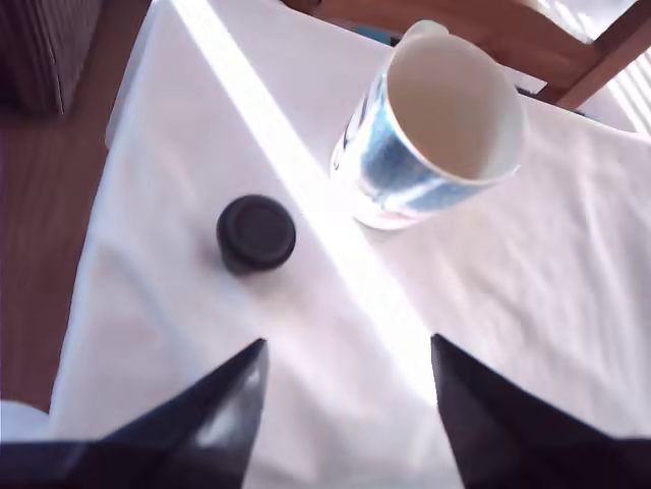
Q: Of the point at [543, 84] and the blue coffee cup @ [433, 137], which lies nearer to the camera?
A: the blue coffee cup @ [433, 137]
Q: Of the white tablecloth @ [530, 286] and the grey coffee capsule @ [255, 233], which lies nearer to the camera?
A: the grey coffee capsule
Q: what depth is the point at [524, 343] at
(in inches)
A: 11.5 in
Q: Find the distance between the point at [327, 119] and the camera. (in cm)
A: 29.4 cm
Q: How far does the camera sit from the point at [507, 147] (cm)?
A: 23.6 cm
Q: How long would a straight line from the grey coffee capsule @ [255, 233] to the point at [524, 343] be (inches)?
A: 7.4 in
